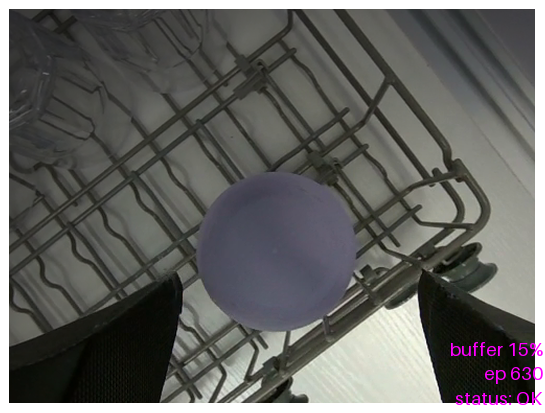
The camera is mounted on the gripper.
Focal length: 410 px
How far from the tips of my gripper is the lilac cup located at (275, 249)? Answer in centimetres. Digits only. 1.5
